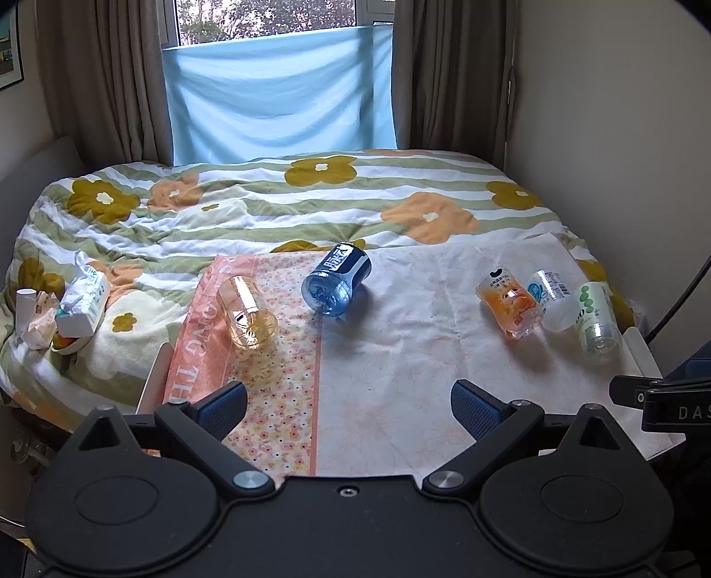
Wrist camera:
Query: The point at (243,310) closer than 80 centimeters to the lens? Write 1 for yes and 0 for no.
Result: 1
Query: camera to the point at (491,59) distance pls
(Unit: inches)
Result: It's roughly 42.3 inches from the lens.
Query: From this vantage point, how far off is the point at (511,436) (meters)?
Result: 0.075 meters from the camera.
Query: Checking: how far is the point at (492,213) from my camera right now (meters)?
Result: The camera is 0.944 meters from the point at (492,213).
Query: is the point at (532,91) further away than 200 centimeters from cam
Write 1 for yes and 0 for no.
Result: 0
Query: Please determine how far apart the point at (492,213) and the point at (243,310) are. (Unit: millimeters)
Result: 867 millimeters
